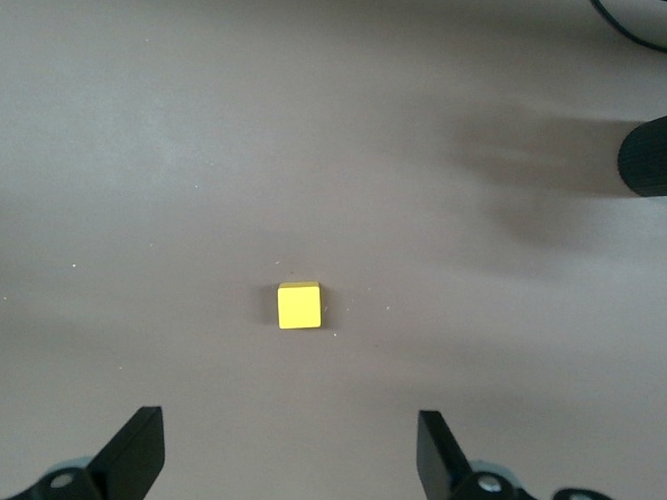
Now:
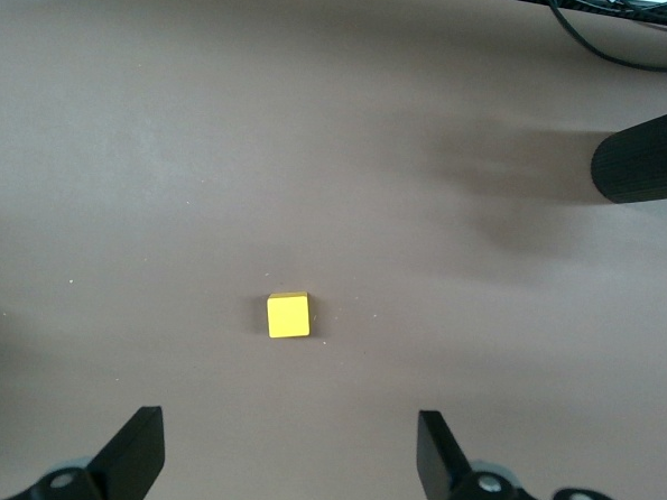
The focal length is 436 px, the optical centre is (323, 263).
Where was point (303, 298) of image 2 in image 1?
[314, 288]
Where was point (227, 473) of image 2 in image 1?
[231, 466]
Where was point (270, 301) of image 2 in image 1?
[281, 290]
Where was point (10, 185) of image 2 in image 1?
[11, 164]
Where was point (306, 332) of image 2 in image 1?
[317, 323]
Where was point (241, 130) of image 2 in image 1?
[253, 111]
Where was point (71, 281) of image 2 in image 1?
[73, 266]
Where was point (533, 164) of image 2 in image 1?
[557, 153]
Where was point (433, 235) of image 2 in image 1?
[450, 226]
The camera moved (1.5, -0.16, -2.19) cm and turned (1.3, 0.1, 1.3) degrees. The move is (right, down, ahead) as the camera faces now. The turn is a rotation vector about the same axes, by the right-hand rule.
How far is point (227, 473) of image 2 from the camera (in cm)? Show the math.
In image 1: (231, 466)
Lens distortion: small
With the camera's turn undone = (231, 466) rotated by (-1.3, -0.1, -1.3) degrees = (234, 480)
Shift in x = 234 − 227 = 7 px, too small to triangulate
Depth ≈ 60.0 cm
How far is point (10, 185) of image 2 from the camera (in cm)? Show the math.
In image 1: (11, 164)
Lens distortion: small
With the camera's turn undone = (11, 164) rotated by (-1.3, -0.1, -1.3) degrees = (9, 181)
Shift in y = 181 − 185 = -4 px, too small to triangulate
Depth ≈ 57.1 cm
